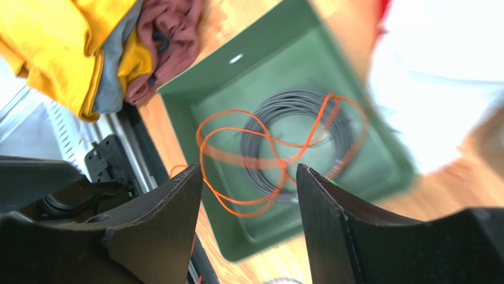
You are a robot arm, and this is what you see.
1. Out of the grey coil at (294, 101) and the green tray at (289, 55), which is closer to the end effector?
A. the grey coil B. the green tray
A.
